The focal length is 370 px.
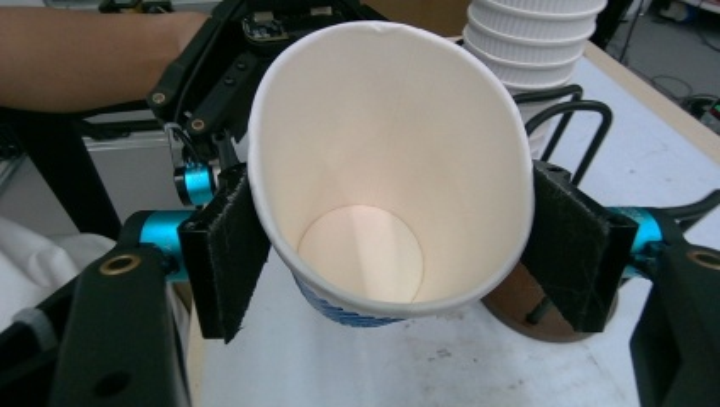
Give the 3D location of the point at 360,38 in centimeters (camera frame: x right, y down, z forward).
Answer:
(0.0, -4.5, 10.1)

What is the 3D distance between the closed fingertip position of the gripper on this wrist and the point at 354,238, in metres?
0.04

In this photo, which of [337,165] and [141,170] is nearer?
[337,165]

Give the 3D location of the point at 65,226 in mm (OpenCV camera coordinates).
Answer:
(-934, 75, 1163)

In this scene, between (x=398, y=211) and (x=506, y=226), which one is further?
(x=398, y=211)

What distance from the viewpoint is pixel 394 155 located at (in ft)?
0.47

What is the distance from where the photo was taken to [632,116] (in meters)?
0.44

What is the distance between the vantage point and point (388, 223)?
0.16m

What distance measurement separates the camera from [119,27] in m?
0.28

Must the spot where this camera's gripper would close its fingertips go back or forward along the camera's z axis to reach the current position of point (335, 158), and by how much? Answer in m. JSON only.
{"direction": "forward", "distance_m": 0.028}

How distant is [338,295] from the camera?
0.251ft

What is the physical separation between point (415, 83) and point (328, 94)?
1.09 inches

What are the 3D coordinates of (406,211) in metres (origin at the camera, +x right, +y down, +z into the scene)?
(0.020, 0.003, 0.157)

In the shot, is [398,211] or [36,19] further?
[36,19]

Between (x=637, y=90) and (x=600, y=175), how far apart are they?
0.21 metres

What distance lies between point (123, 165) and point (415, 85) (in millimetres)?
1556

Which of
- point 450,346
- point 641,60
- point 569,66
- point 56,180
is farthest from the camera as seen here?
point 641,60

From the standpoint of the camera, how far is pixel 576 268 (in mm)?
81

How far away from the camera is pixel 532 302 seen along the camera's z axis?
0.27 metres

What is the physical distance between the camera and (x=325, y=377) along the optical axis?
0.24m

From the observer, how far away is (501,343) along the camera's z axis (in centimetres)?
25.7

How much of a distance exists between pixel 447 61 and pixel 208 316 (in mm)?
90

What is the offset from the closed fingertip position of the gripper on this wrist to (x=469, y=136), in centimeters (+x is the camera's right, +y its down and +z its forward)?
(2.5, -2.7, 0.2)

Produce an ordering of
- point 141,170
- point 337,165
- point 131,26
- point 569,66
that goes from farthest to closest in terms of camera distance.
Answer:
point 141,170 > point 131,26 > point 569,66 > point 337,165

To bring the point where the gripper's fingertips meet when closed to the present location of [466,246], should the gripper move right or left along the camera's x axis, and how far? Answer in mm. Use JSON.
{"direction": "right", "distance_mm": 24}

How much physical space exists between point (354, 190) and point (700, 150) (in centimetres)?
44.5

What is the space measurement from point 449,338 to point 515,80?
0.18 m
